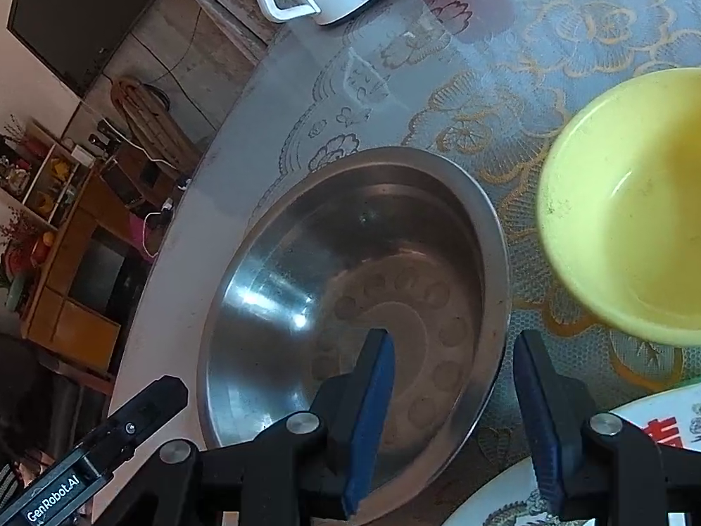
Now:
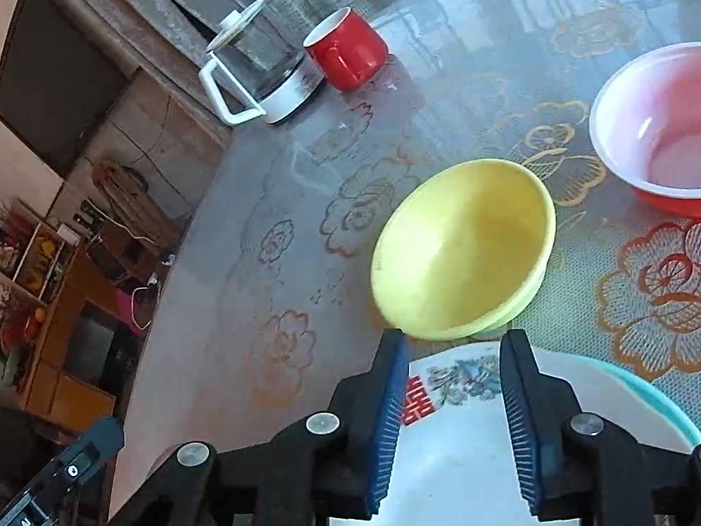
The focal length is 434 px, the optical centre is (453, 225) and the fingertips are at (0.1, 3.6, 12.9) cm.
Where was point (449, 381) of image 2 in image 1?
out of view
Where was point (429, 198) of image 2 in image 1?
[616, 114]
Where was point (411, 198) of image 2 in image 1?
[590, 107]
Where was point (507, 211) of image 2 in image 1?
out of view
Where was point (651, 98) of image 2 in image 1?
out of view
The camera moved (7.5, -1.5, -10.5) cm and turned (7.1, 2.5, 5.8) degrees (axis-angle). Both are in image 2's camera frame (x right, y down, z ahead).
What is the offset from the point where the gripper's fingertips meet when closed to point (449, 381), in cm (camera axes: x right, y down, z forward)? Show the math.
In image 1: out of view, so can't triangulate
Depth by eye ~ 19.0 cm
Right of the camera ~ -0.2 cm
Down from the camera ~ 7.1 cm
From the fingertips = (right, down, depth) - fingertips = (-0.2, 7.1, 19.0) - (0.1, 3.6, 12.9) = (-0.3, 3.5, 6.1) cm
Is that point where the fingertips would close? no
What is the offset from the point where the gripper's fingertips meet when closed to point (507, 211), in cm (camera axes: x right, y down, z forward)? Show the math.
In image 1: out of view, so can't triangulate
Depth by eye ~ 27.3 cm
Right of the camera = (x - centre x) * depth / focal length = (507 - 453) * 27.3 / 434 = 3.4 cm
Down from the camera = (y - centre y) * depth / focal length = (211 - 225) * 27.3 / 434 = -0.9 cm
From the fingertips = (right, down, depth) - fingertips = (3.4, -0.9, 27.3) - (0.1, 3.6, 12.9) = (3.3, -4.5, 14.4) cm
Is that point where the fingertips would close? no
